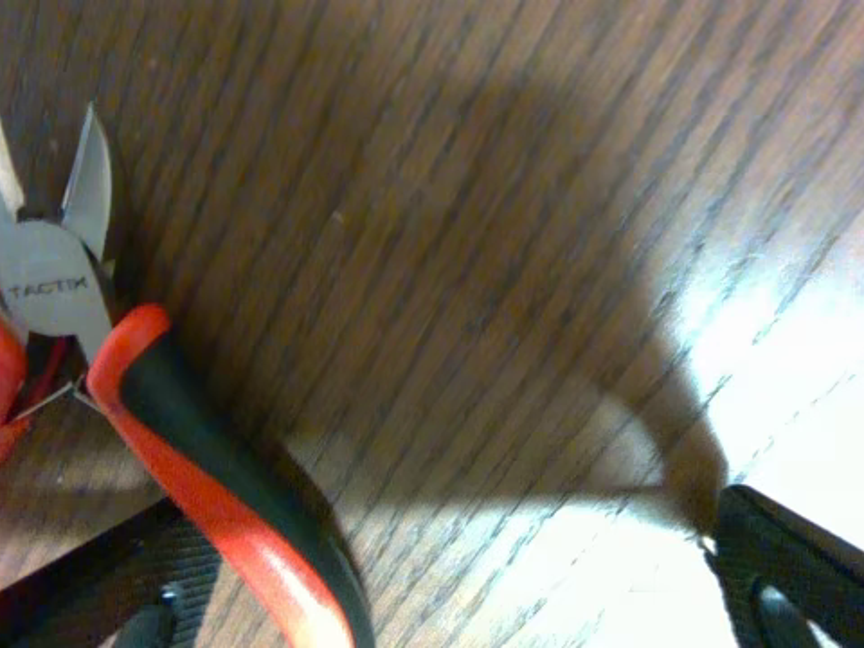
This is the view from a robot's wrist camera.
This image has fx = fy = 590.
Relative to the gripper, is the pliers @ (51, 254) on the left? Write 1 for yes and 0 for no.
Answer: 1
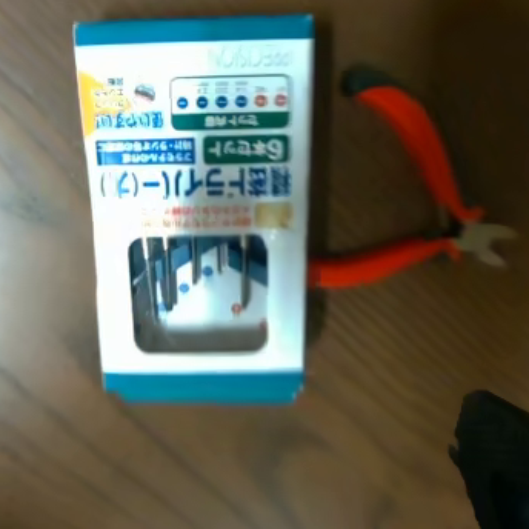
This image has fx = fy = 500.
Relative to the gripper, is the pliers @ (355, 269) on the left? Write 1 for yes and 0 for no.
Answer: 0
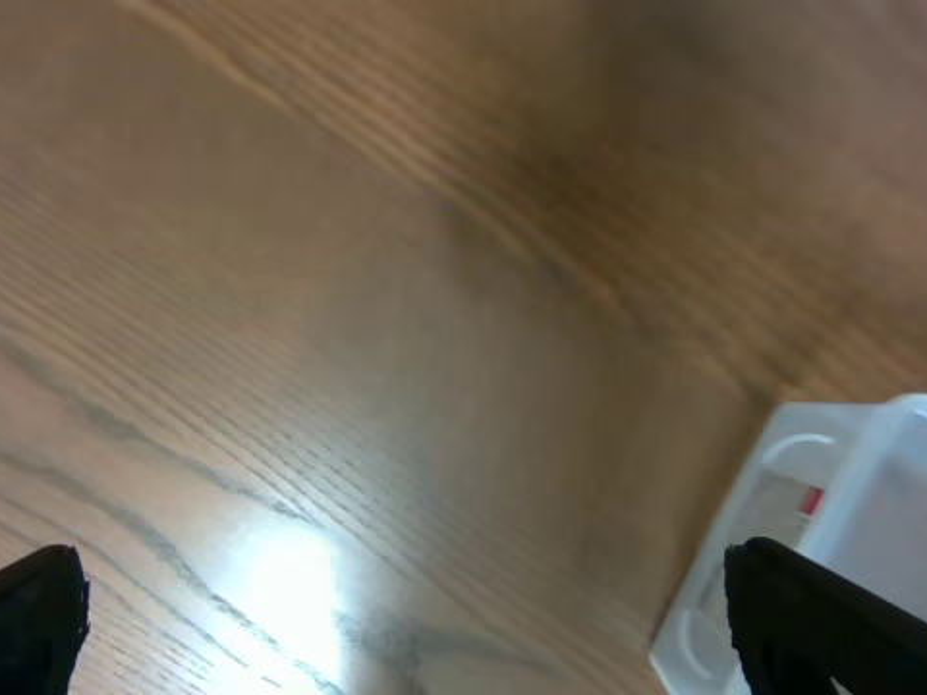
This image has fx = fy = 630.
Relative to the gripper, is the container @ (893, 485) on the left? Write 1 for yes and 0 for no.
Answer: 0
